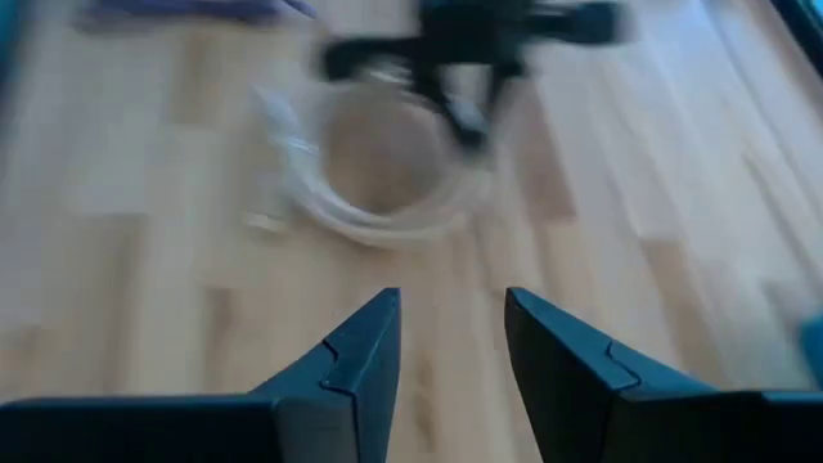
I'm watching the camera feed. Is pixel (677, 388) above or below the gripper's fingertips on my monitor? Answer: below
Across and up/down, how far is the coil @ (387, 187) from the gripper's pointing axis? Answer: 0.035 m to the left, 0.022 m down
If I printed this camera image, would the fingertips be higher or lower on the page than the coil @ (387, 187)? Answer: lower
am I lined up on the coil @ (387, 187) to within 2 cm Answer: nope
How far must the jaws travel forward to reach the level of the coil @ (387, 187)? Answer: 0.210 m
